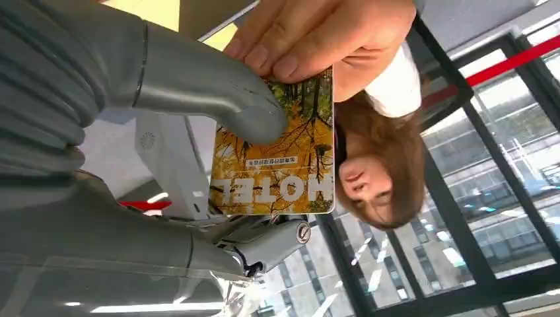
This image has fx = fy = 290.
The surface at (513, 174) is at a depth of 2.513m.
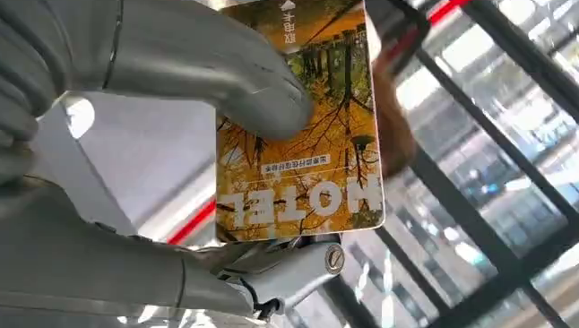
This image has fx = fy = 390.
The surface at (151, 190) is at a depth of 3.237m.
